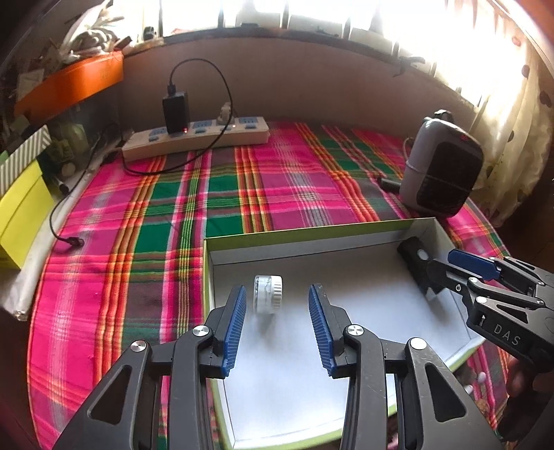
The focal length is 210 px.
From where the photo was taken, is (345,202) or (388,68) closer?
(345,202)

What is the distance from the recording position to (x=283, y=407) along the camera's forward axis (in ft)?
0.35

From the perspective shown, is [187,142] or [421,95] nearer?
[187,142]

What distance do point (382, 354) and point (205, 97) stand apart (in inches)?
19.65

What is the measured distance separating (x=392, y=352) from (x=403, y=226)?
159 millimetres

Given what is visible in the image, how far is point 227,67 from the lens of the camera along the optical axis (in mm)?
334

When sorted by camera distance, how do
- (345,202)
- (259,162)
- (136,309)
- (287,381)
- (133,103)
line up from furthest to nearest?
(133,103), (259,162), (345,202), (136,309), (287,381)

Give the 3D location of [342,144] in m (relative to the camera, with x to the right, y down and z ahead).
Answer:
(0.124, -0.172, 0.366)

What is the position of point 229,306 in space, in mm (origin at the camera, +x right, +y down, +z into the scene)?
(-22, 33, 94)

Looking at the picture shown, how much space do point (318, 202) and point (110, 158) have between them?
384mm

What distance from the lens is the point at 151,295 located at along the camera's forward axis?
0.15 m

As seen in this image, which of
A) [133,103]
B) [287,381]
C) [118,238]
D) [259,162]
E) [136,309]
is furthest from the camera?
[133,103]

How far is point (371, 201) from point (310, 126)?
9.79 inches

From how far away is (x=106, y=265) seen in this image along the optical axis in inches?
6.22

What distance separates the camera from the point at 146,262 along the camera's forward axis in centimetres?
16.8

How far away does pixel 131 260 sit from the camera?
167 millimetres

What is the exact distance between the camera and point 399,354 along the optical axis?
2.52 inches

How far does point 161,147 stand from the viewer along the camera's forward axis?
28.4 centimetres

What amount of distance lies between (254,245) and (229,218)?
6.0 cm

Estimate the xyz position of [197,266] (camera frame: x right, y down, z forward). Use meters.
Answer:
(-0.067, 0.027, 0.172)

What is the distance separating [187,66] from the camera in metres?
0.31

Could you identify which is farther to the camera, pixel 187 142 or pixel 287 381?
pixel 187 142

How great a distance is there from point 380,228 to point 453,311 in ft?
0.41
